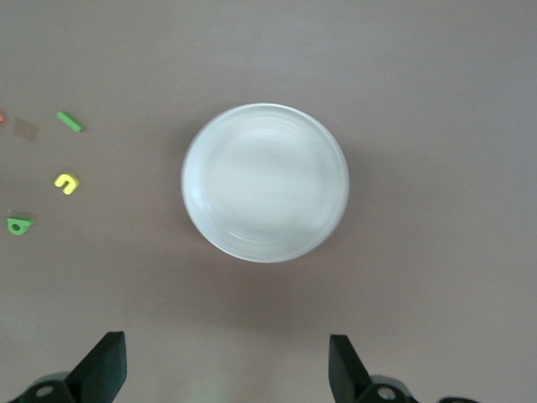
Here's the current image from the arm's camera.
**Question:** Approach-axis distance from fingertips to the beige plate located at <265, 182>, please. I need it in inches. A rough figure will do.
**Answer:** 11 inches

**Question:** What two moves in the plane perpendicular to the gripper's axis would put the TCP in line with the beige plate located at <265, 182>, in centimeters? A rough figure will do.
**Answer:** 3 centimeters to the right, then 7 centimeters up

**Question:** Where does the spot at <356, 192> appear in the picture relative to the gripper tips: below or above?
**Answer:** above

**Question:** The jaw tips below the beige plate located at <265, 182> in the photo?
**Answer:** yes

